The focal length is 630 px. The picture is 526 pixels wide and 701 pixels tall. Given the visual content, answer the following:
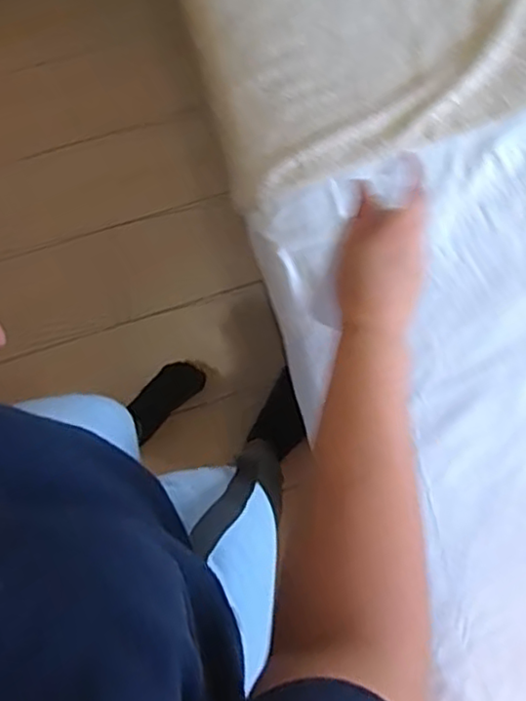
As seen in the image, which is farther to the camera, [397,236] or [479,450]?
[479,450]

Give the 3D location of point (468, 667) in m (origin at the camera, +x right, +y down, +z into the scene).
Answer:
(0.235, 0.338, 0.758)

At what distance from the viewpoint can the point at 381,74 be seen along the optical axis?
75.2 centimetres

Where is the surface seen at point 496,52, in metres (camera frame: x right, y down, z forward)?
(0.303, -0.389, 0.723)

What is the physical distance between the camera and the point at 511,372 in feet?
2.42

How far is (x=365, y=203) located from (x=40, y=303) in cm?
102.2

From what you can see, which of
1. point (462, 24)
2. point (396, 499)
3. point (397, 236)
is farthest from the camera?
point (462, 24)

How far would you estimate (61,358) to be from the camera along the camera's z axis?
4.359ft

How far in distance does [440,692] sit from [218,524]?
397 millimetres

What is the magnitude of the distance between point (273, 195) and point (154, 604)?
59.4cm

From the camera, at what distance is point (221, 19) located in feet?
2.56

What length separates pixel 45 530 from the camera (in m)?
0.27

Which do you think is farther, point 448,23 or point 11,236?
point 11,236

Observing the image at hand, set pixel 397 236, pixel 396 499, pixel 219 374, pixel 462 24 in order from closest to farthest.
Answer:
pixel 396 499, pixel 397 236, pixel 462 24, pixel 219 374

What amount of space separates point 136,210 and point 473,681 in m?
0.98

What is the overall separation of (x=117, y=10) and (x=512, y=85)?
1037 mm

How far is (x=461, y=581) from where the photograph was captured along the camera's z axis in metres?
0.76

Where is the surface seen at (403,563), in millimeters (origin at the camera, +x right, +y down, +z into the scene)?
(79, 110, 365)

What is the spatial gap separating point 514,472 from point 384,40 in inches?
22.32

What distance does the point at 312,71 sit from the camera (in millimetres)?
753

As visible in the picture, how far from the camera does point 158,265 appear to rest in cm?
130.8

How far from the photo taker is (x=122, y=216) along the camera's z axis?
1313mm

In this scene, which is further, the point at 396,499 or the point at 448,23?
the point at 448,23
